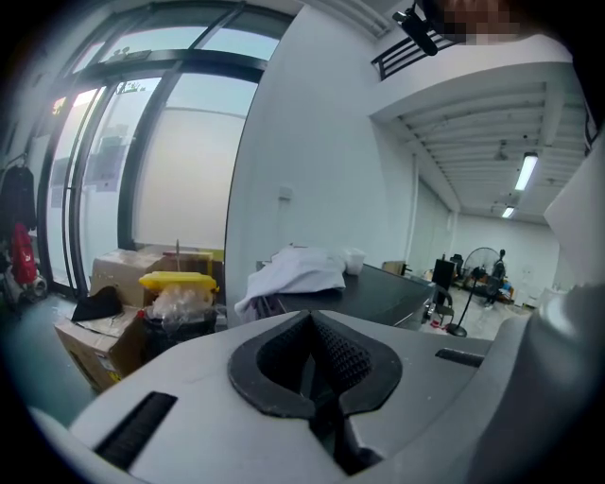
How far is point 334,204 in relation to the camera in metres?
1.20

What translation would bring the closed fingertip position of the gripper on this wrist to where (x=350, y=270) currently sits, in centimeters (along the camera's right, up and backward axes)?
(16.8, -6.6, -44.7)

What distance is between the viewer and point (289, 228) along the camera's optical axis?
41.77 inches

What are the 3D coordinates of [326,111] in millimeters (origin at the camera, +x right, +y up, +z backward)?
(179, 1166, -1014)

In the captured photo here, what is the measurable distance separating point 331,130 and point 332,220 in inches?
31.82

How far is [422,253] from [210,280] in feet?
12.01

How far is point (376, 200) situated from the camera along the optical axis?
1.44m

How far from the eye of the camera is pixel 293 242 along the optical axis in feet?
3.58

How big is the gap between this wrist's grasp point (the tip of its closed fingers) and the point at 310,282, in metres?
0.25

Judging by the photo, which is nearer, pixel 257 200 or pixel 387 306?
pixel 387 306

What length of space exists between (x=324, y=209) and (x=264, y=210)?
19.40 inches

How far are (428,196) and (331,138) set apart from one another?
2.85m

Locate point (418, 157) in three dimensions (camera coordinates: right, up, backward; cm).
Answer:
(183.9, 138.3, -180.3)

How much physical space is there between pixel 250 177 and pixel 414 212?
2.23 metres

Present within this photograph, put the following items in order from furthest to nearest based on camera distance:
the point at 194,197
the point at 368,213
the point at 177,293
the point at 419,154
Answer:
1. the point at 419,154
2. the point at 368,213
3. the point at 194,197
4. the point at 177,293

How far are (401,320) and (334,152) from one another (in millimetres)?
1290

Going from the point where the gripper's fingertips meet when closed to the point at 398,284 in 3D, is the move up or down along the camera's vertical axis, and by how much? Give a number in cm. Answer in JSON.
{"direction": "down", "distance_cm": 11.5}

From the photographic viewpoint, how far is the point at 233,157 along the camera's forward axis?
41.58 inches

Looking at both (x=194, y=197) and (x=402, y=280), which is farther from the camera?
(x=194, y=197)

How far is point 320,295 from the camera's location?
1.188 feet

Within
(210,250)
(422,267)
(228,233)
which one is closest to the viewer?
(228,233)

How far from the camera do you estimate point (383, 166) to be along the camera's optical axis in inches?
56.26

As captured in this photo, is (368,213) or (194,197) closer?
(194,197)

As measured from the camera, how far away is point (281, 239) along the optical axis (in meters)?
1.05

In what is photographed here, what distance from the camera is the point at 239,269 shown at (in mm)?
938

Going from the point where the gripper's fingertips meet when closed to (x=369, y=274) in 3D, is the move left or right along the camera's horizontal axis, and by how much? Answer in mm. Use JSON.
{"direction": "right", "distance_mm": 266}

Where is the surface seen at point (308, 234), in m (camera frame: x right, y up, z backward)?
(0.017, 0.050, -1.139)
